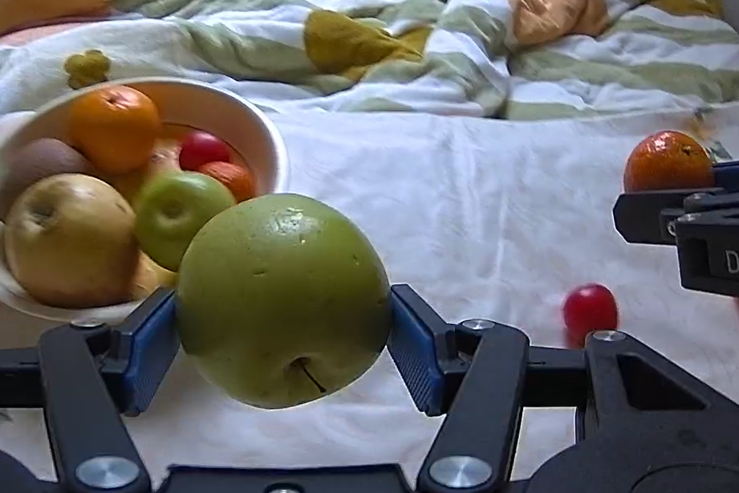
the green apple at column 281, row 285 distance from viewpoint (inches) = 4.7
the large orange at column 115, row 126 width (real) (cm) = 5.8
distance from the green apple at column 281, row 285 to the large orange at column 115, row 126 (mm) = 253
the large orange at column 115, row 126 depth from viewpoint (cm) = 34.8
